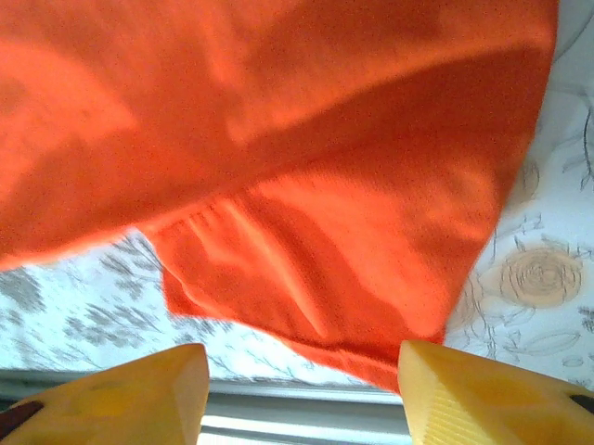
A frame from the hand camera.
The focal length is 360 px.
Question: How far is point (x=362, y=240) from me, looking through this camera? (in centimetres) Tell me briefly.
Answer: From where the picture was taken, point (x=362, y=240) is about 15.3 centimetres away.

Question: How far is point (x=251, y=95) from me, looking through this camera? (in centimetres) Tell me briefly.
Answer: From where the picture was taken, point (x=251, y=95) is about 15.2 centimetres away.

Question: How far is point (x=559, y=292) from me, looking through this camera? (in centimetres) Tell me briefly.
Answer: From where the picture was taken, point (x=559, y=292) is about 13.6 centimetres away.

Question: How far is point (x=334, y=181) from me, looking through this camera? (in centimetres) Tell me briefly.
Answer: From where the picture was taken, point (x=334, y=181) is about 14.6 centimetres away.

